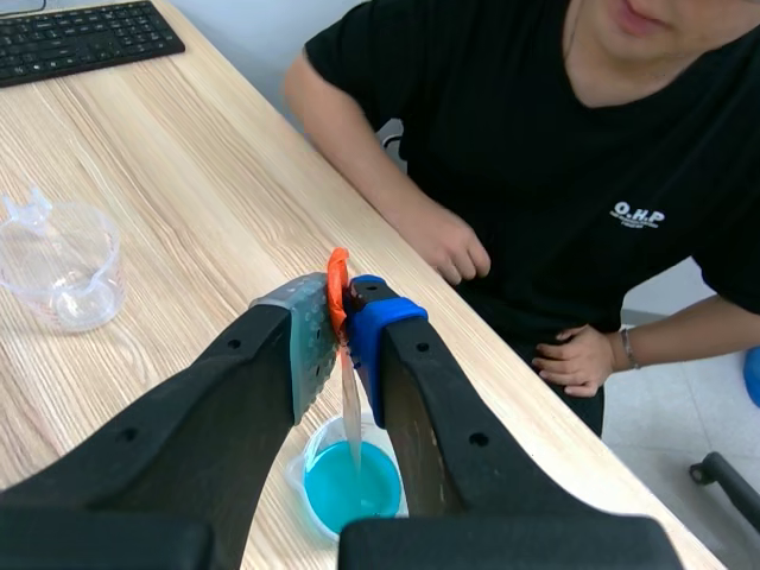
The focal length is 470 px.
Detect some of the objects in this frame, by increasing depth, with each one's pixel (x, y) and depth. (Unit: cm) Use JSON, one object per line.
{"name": "blue round object", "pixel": [339, 495], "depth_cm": 36.2}
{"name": "cup with blue liquid", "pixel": [336, 491], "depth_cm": 36.2}
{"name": "clear plastic cup", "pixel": [59, 260], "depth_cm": 43.4}
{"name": "black t-shirt", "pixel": [574, 206], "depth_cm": 54.2}
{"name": "black keyboard", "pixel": [52, 44], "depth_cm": 59.7}

